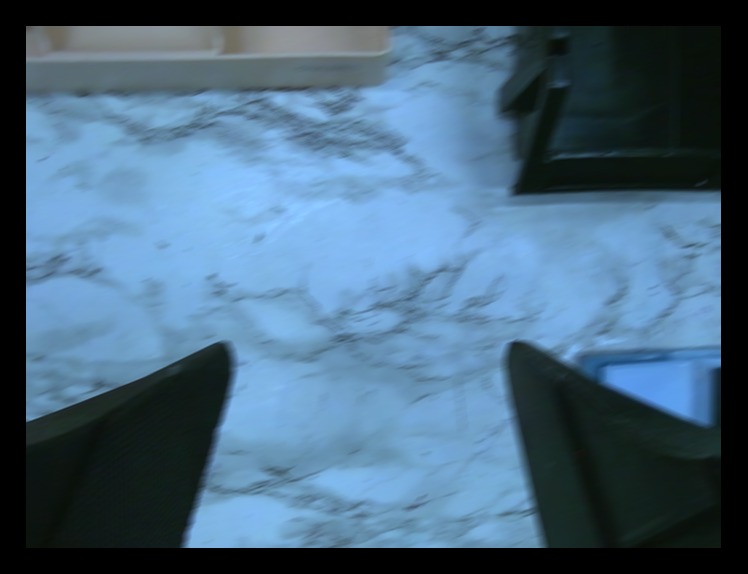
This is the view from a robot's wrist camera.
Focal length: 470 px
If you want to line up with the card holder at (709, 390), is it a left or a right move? Right
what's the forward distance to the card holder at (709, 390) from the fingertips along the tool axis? Approx. 0.055 m
